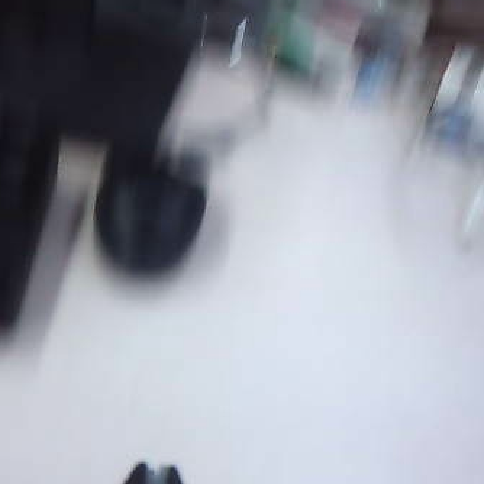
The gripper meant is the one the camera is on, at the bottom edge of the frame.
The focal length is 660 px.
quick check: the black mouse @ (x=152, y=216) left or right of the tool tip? left
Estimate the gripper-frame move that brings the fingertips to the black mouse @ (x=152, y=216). left by 2.8 centimetres; down by 9.1 centimetres; forward by 23.5 centimetres
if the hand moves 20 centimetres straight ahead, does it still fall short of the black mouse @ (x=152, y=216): yep
